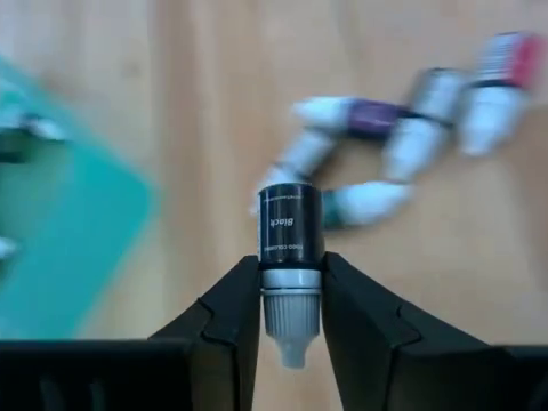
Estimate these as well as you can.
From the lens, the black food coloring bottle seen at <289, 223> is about 9.8 cm away.
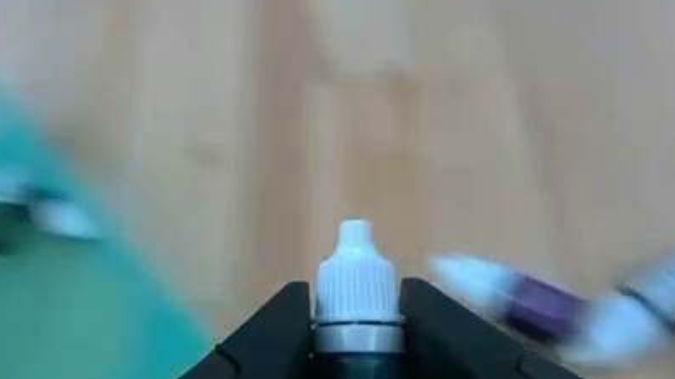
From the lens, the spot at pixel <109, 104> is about 30.1 cm away.
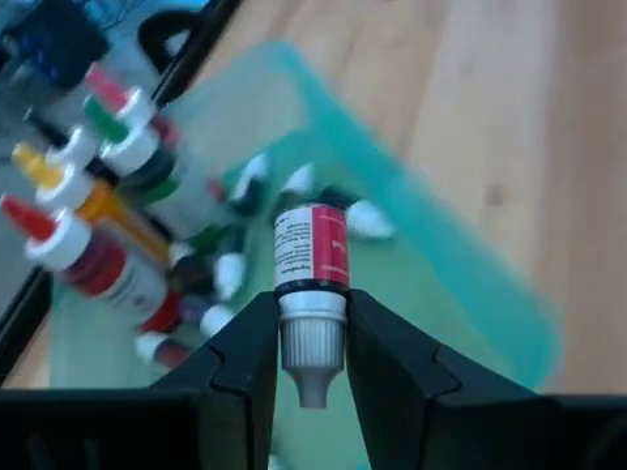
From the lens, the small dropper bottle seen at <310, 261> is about 10.0 cm away.
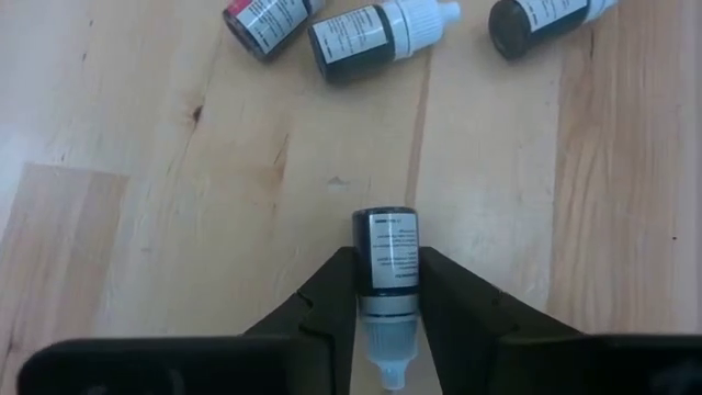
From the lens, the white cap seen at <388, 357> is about 9.5 cm away.
